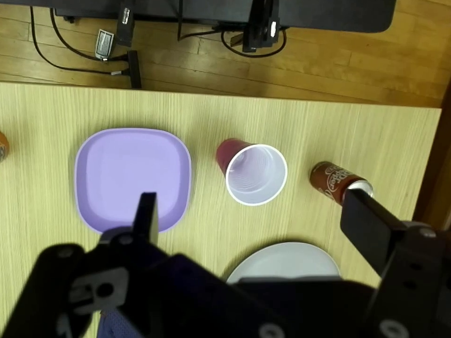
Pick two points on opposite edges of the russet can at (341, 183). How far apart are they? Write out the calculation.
Physical size: about 5.5 cm
Edges: (333, 200), (348, 170)
Size in the image = sqrt((348 - 333)^2 + (200 - 170)^2) = 34 px
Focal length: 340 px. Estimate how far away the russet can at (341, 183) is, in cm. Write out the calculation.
Depth = focal length * physical size / size in the image = 340 * 5.5 / 34 = 55.0 cm
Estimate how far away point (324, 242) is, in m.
0.690
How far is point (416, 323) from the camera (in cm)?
6.9
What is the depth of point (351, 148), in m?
0.640
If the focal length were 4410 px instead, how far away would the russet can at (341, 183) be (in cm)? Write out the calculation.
Depth = focal length * physical size / size in the image = 4410 * 5.5 / 34 = 713.4 cm
